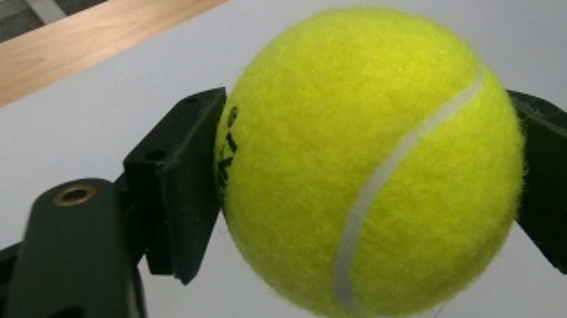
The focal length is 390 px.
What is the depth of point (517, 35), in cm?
36.6
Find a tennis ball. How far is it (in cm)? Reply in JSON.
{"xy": [369, 143], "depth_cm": 5.4}
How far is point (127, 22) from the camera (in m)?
0.372
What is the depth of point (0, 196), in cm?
23.5
